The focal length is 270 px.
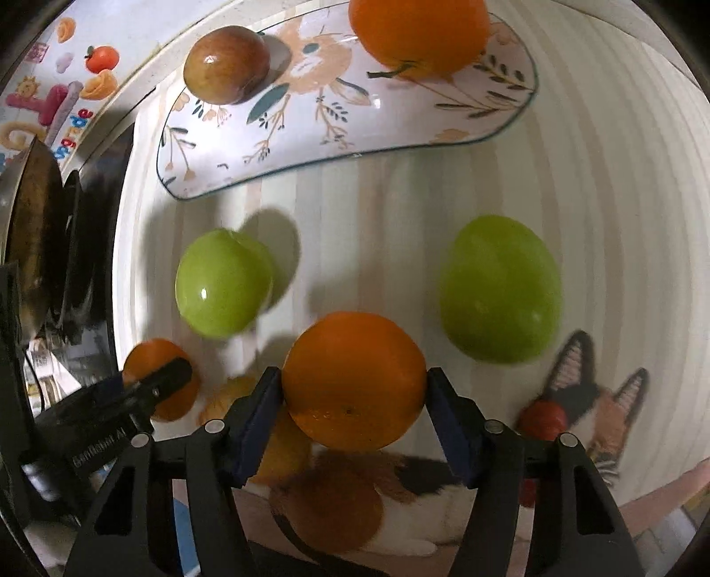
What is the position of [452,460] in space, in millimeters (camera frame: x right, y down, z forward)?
(31, 49, 71)

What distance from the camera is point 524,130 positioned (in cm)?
11.4

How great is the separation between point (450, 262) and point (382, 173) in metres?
0.07

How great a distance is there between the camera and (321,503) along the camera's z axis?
0.12m

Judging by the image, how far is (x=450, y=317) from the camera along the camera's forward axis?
99 mm

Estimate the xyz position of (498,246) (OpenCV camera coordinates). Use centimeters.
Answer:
(5.3, -2.0, 8.9)

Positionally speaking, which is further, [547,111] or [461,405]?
[547,111]

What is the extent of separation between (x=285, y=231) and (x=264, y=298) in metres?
0.05

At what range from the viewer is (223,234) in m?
0.12

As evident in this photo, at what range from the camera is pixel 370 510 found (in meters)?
0.12

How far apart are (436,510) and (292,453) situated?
0.11 meters

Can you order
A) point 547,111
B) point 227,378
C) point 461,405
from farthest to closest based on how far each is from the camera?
point 227,378 → point 547,111 → point 461,405

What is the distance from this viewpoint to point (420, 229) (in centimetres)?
13.6

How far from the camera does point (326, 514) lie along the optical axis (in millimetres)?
112

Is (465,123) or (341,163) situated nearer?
(465,123)

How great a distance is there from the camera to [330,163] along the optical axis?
148 millimetres

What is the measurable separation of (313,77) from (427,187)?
11.7cm
